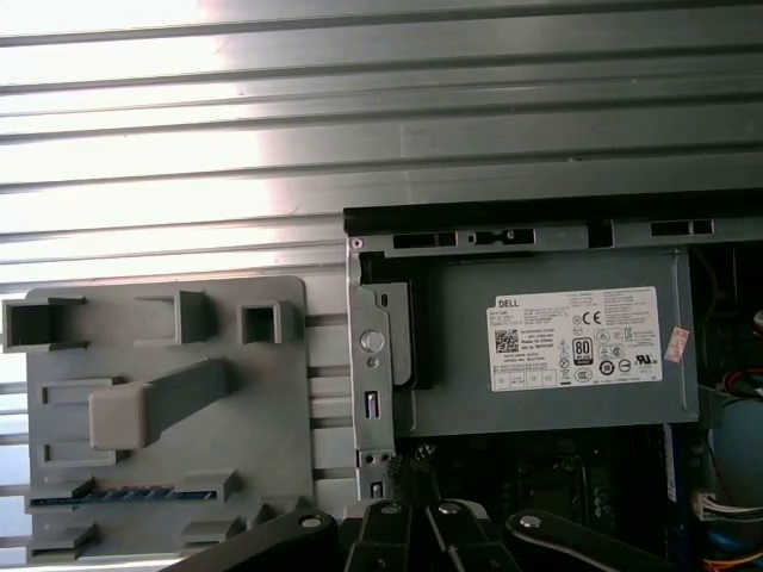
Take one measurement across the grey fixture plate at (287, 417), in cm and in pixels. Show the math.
Physical size ≈ 21.9 cm
Edge pixels: (28, 426), (309, 408)
Size in the image = √((309 − 28)² + (426 − 408)²) = 282 px
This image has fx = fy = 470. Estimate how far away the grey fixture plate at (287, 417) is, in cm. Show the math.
Distance from the camera = focal length × physical size / size in the image = 470 × 21.9 / 282 = 36.5 cm
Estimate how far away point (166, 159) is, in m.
0.374
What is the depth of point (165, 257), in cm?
37.2
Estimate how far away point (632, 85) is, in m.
0.373
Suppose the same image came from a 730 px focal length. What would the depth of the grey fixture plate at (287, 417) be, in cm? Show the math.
Distance from the camera = focal length × physical size / size in the image = 730 × 21.9 / 282 = 56.7 cm
